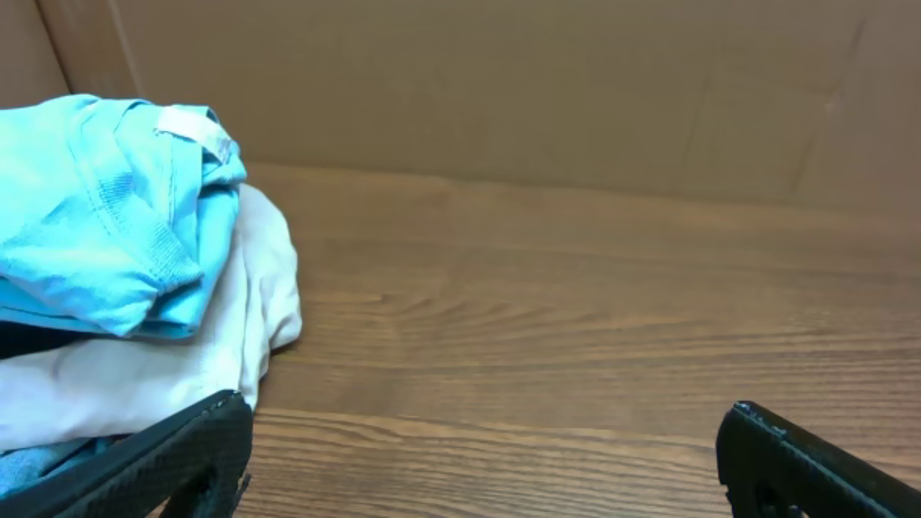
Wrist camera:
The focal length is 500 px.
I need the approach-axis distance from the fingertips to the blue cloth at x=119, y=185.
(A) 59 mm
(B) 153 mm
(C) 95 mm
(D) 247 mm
B
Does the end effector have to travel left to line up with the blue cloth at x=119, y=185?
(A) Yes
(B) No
A
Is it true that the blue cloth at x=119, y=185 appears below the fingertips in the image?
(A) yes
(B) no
B
